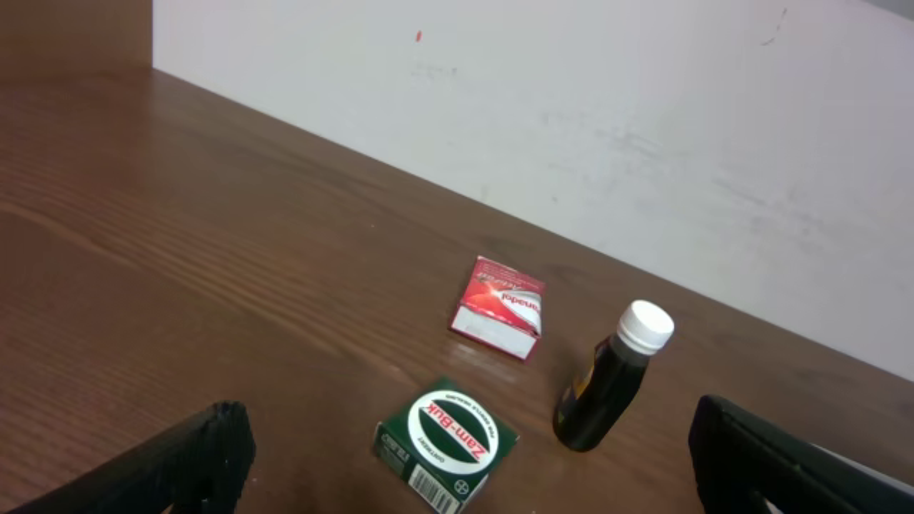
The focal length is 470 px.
If you guide a person facing the camera toward the white cap near <646, 323> by clock directions, with 12 straight ahead, is it closer to 9 o'clock or 3 o'clock?
(A) 9 o'clock
(B) 3 o'clock
Answer:
A
To group a napkin with the white cap near <646, 323>, which side of the photo, left or right, should it be placed on?
(A) left
(B) right
Answer:
B
